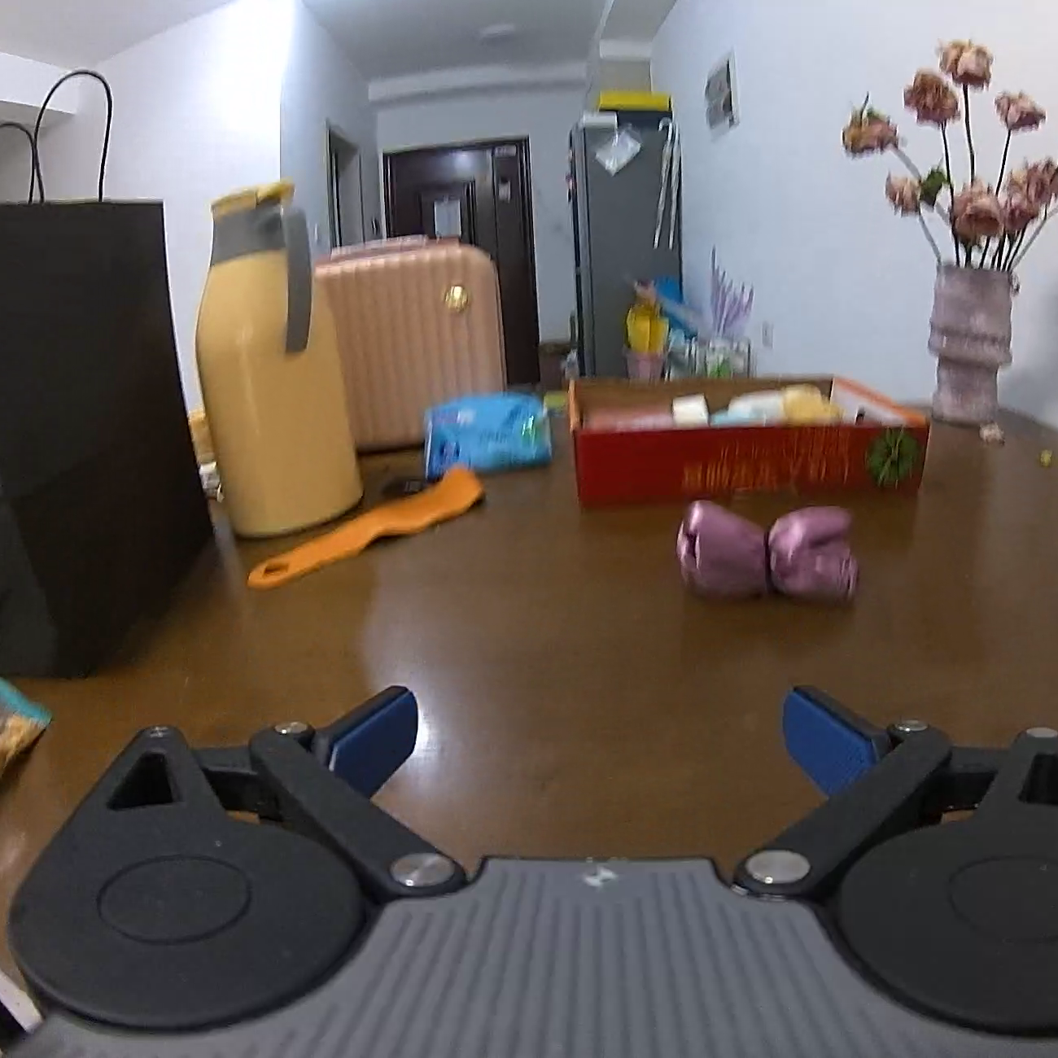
If you push the red box @ x=883, y=449 toward the centre of the photo, on which side of it are you, left or right?
Right
Suppose this photo were printed on window glass so it reads correctly from indoors. Seen from indoors, is the yellow thermos jug @ x=268, y=347 to the left or right of the blue packet @ x=494, y=431?
Left
Would a block dropped immediately to the image-left of the blue packet @ x=494, y=431 crowd the space between the blue packet @ x=494, y=431 and the yellow thermos jug @ x=268, y=347?
Yes
